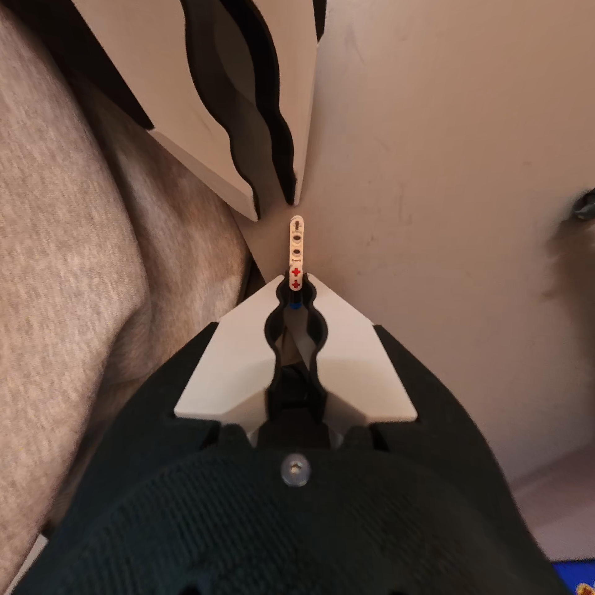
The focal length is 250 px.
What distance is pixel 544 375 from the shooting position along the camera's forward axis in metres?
0.166

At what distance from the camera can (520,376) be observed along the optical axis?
0.168 m

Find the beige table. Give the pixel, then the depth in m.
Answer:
[451, 161], 0.130 m

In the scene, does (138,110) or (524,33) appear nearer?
(138,110)

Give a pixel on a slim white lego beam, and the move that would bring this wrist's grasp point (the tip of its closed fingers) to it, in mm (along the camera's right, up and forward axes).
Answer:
(296, 249), offset (0, 13, -8)

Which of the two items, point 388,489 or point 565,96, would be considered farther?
point 565,96

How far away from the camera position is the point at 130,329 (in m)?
0.146

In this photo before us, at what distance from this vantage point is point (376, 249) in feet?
0.489

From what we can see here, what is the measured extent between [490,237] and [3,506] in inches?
10.89

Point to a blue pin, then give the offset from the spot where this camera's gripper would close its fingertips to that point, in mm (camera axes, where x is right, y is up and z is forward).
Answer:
(295,306), offset (-1, -20, -1)

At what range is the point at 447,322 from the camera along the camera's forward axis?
160 millimetres

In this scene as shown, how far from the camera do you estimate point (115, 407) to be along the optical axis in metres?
0.175

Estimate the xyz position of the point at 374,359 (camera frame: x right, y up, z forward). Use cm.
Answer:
(2.5, -2.0, 7.9)

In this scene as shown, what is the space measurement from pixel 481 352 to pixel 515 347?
2.0 centimetres

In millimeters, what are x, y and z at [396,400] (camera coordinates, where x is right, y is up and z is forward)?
(27, -28, 67)

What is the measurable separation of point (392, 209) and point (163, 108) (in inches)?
4.50

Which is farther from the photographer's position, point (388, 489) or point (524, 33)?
point (524, 33)

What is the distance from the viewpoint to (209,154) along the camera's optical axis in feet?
0.308

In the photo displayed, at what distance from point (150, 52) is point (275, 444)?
0.249 metres

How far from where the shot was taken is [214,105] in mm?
132
